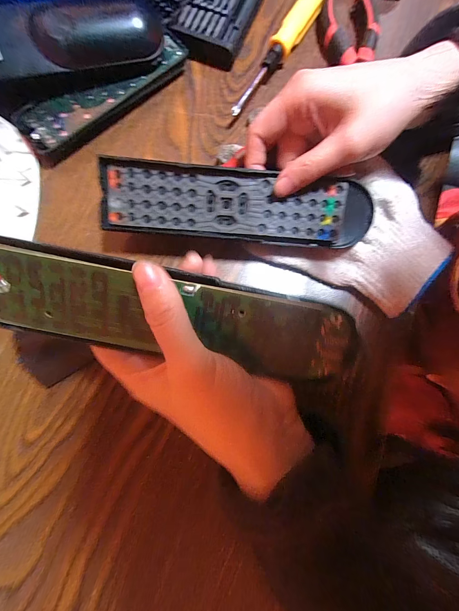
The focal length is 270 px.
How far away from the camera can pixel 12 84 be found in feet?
0.686

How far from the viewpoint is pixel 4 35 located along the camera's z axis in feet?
0.640

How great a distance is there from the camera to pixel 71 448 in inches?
7.46

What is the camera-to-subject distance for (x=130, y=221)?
0.640 ft

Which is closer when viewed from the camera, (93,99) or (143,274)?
(143,274)

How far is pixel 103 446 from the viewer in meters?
0.191

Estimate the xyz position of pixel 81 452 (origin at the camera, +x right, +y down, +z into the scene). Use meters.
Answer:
(-0.104, 0.103, 0.189)

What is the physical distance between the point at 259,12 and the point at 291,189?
22.3 centimetres

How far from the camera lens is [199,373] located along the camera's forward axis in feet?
0.369

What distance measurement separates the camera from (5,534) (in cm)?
17.6

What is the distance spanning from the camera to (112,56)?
217mm

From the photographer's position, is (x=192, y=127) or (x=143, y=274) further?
(x=192, y=127)

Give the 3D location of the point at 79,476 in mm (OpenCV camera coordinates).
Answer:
(-103, 118, 185)

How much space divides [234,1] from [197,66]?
67mm

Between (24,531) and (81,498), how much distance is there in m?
0.039

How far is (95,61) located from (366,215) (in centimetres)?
24.5

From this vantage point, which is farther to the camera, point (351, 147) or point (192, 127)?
point (192, 127)

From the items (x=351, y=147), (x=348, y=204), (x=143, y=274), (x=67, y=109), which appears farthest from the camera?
(x=67, y=109)

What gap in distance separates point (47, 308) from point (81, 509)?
14.3cm

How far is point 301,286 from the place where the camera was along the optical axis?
0.726 ft

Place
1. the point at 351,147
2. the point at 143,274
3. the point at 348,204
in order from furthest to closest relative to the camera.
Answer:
the point at 348,204, the point at 351,147, the point at 143,274

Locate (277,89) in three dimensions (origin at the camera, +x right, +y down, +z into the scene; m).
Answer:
(0.046, -0.205, 0.252)

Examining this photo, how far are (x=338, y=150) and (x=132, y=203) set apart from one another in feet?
0.465
